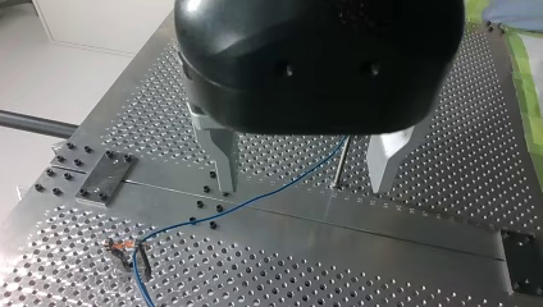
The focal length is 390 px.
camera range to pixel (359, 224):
579 millimetres
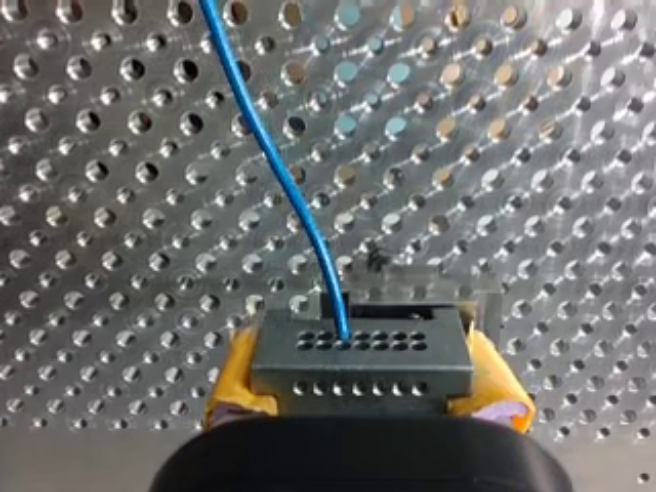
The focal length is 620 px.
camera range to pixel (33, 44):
237 millimetres
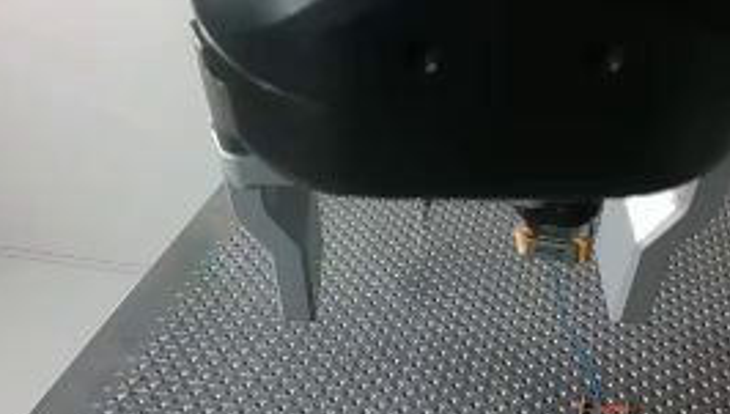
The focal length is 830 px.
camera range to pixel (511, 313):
807 millimetres
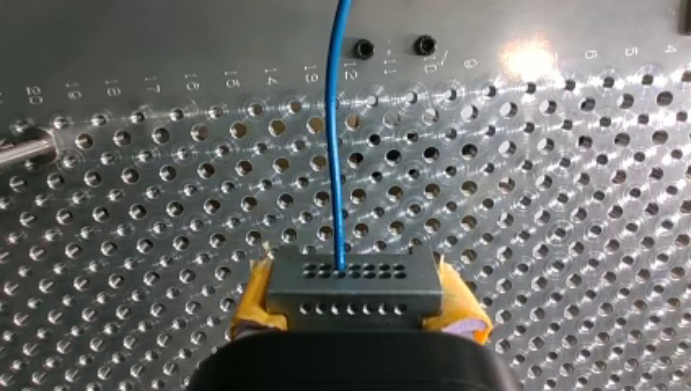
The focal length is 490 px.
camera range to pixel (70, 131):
254 millimetres
